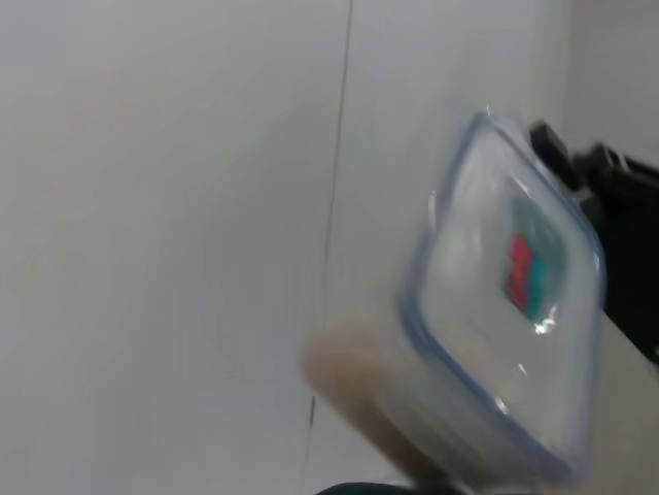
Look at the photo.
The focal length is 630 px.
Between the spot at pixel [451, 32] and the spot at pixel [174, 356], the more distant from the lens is the spot at pixel [451, 32].
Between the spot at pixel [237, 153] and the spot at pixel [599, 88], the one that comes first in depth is the spot at pixel [237, 153].
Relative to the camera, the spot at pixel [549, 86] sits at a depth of 1.43 meters.
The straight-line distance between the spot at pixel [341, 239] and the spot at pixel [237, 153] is 0.19 meters.
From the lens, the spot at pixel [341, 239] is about 0.68 meters away.
